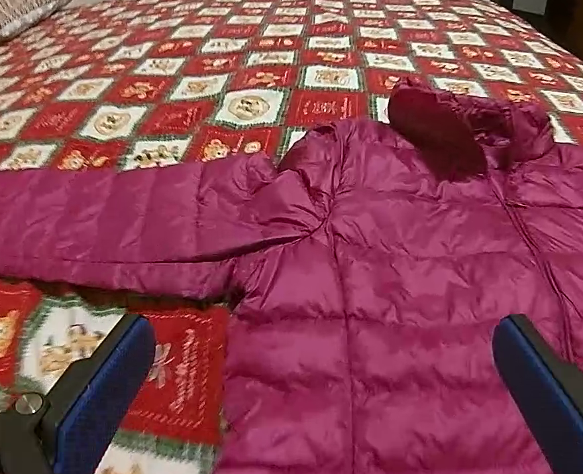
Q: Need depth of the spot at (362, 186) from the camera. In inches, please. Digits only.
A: 13.3
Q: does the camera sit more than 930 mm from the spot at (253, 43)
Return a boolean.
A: false
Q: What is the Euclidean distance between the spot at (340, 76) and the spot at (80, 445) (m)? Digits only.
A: 0.560
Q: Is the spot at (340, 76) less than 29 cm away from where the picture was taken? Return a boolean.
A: false
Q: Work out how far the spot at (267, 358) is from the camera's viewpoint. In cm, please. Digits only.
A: 23.1
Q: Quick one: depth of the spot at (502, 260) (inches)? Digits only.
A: 11.0
